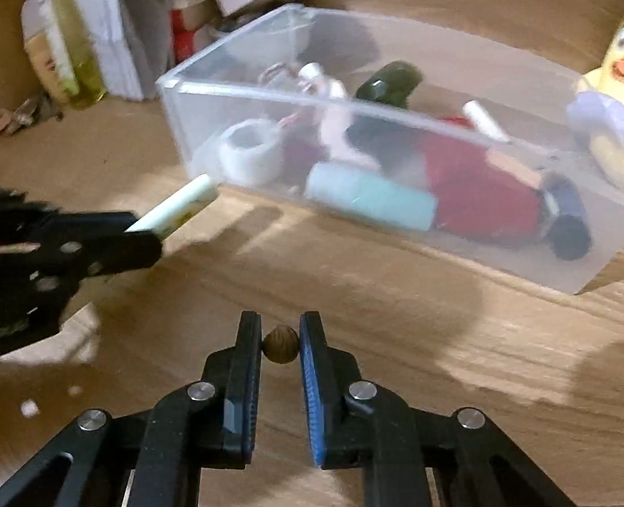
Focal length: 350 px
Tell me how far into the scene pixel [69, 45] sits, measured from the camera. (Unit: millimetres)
252 mm

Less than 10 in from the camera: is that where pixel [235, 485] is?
yes

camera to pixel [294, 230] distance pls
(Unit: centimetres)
19.4 cm

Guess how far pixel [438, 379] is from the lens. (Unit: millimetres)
141 mm

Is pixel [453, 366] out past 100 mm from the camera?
yes

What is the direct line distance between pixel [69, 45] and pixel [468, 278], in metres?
0.407 m

